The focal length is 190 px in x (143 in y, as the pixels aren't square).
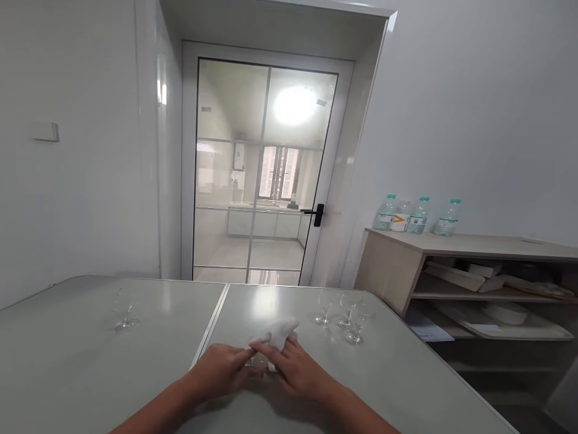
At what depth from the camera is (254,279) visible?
402.5 centimetres

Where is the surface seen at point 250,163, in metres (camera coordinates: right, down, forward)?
(-0.651, -1.191, 3.070)

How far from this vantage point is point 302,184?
11.762 feet

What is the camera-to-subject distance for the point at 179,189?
0.96 m

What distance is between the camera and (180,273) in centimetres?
110.3

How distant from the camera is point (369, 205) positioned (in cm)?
90.5

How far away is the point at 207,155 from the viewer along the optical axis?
2830mm

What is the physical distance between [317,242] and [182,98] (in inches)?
47.08

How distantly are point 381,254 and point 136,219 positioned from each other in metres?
1.09

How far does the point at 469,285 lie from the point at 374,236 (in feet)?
1.32

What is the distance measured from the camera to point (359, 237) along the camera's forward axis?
95.0 cm

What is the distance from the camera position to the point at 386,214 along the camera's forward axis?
0.89 meters

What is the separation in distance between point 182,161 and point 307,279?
1.17m

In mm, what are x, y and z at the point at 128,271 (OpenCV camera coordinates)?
(-792, 359, 841)

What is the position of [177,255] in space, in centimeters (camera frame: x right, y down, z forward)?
(-67.6, 30.8, 106.9)

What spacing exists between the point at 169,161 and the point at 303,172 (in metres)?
2.81

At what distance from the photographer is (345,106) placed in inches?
36.17

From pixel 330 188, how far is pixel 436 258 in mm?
672
